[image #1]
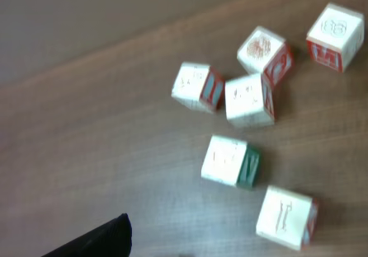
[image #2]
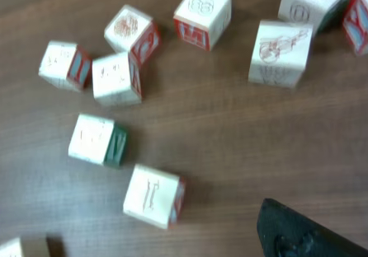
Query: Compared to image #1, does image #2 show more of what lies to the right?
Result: yes
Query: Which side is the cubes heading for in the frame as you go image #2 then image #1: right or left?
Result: right
